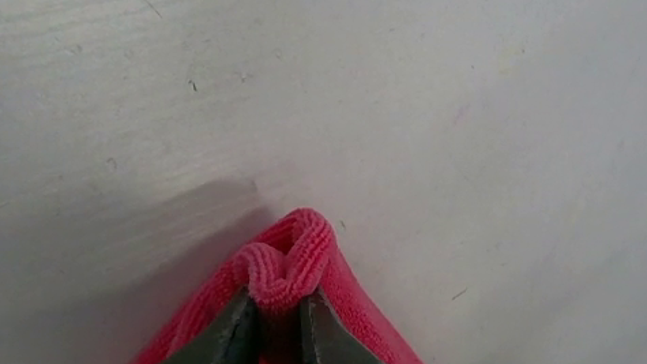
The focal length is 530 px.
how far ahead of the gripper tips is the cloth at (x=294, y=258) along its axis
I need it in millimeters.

7mm.

